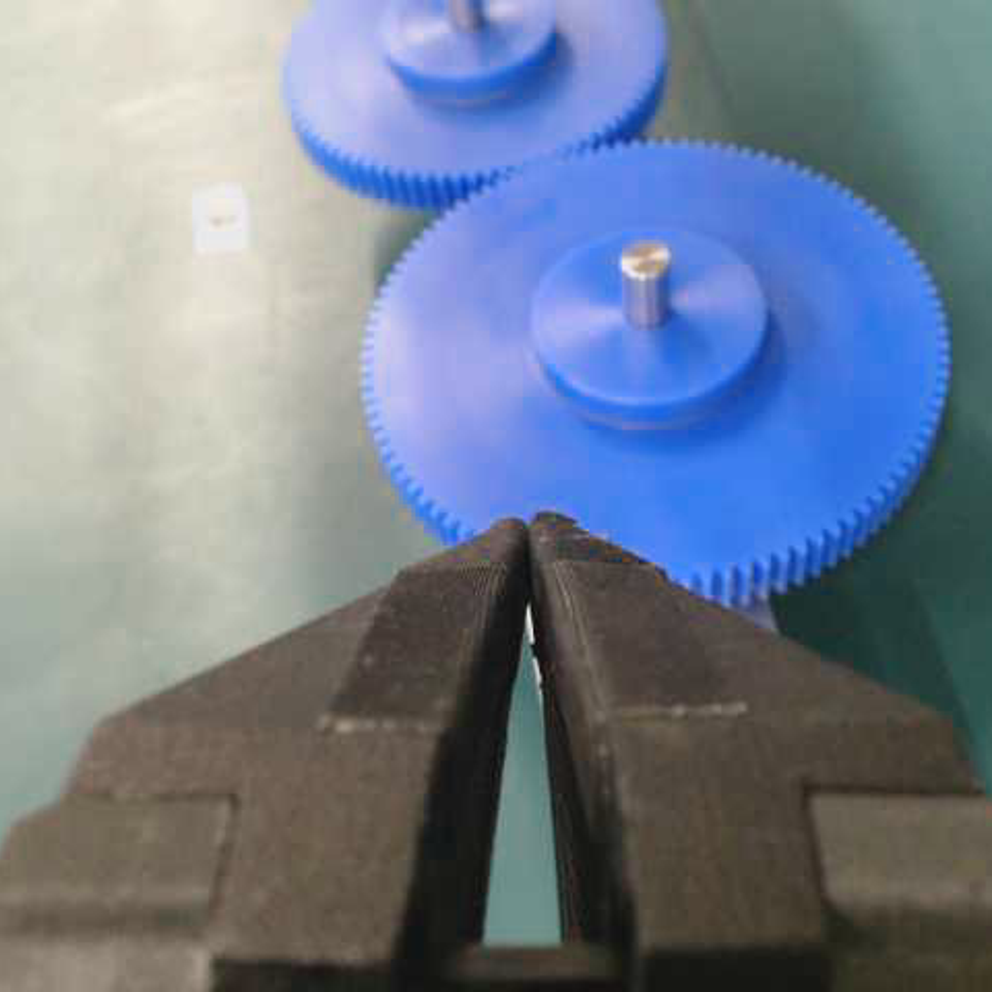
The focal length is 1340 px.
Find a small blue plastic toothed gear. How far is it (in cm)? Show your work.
Location: (420, 102)
Opposite edges: (288, 104), (656, 104)
Size in the image = 656 - 288 = 368 px
Real size ≈ 11.4 cm
Distance from the camera = focal length · real size / size in the image = 1340 · 11.4 / 368 = 41.5 cm
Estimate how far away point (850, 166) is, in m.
0.453
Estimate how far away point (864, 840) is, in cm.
7.3
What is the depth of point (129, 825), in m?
0.072
